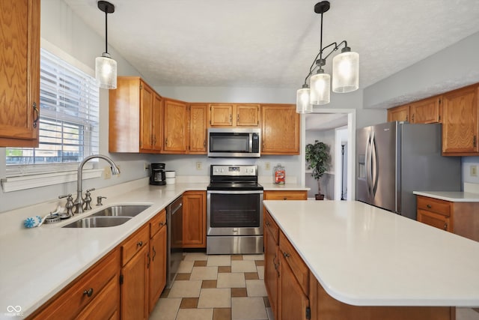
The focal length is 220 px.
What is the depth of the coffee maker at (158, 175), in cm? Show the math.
Endpoints: (157, 162), (157, 185)
Real span: about 33.4 cm
Span in pixels = 185 - 162 = 23 px
Depth = focal length * real span / span in pixels = 220 * 33.4 / 23 = 319.5 cm
